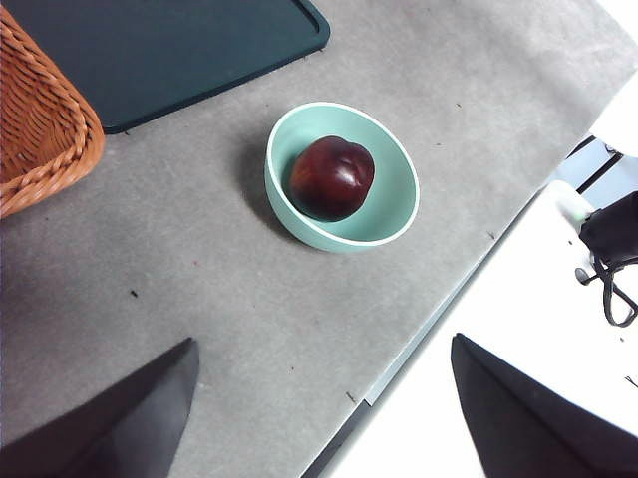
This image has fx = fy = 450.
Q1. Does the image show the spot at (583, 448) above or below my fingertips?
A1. In the image, the spot at (583, 448) is below the fingertips.

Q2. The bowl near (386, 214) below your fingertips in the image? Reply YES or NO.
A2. NO.

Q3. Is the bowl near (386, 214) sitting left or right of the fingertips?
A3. Right.

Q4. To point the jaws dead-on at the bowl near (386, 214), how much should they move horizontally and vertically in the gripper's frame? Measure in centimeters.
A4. Move the gripper 4.6cm to the right and 3.5cm down.

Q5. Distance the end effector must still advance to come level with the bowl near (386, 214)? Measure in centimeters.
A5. About 23.4cm along the axis.

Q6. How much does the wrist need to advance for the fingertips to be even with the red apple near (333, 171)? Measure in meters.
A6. About 0.207m along the axis.

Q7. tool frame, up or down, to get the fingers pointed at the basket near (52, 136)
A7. Go up.

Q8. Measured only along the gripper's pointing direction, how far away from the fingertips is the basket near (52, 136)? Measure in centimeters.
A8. Still 16.5cm.

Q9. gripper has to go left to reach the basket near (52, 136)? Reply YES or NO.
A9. YES

